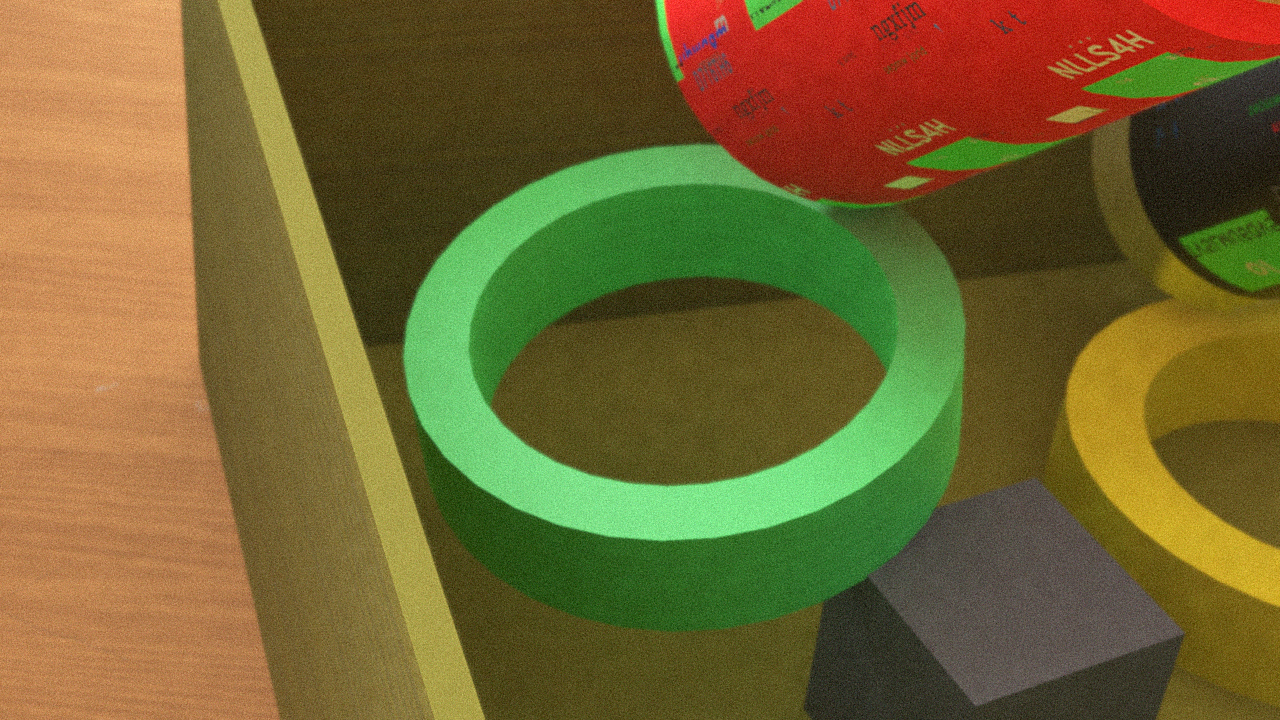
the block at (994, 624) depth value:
35 centimeters.
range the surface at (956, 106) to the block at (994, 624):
9 centimeters.
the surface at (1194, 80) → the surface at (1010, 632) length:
10 centimeters.
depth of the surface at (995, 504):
38 centimeters.
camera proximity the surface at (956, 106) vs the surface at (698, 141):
The surface at (956, 106).
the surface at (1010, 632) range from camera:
35 centimeters.
